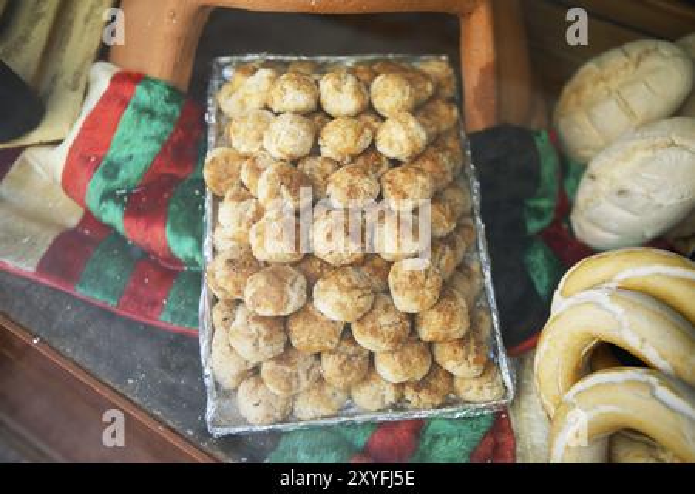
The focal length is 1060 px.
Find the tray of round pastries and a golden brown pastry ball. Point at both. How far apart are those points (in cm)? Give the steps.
Tray of round pastries: pixel (345, 246), depth ≈ 98.2 cm
Golden brown pastry ball: pixel (227, 362), depth ≈ 101.5 cm
Offset in the image plane ≈ 15.8 cm
Depth offset = 101.5 - 98.2 = 3.3 cm
Total distance = sqrt(offset in the image plane^2 + depth offset^2) = sqrt(15.8^2 + 3.3^2) = 16.1 cm
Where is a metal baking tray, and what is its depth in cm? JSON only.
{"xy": [351, 412], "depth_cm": 102.2}
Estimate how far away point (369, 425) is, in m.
1.036
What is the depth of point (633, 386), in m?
0.918
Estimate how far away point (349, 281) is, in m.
0.984
